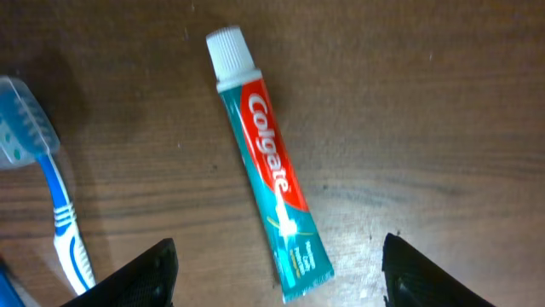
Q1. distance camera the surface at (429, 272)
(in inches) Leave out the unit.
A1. 2.7

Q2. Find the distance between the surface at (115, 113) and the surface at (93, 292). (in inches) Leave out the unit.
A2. 3.8

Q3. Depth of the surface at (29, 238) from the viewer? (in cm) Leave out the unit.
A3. 14.4

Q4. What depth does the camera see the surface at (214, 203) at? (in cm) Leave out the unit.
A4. 15.0

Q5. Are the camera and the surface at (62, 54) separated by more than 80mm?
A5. Yep.

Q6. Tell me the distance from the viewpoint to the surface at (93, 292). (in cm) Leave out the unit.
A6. 6.1

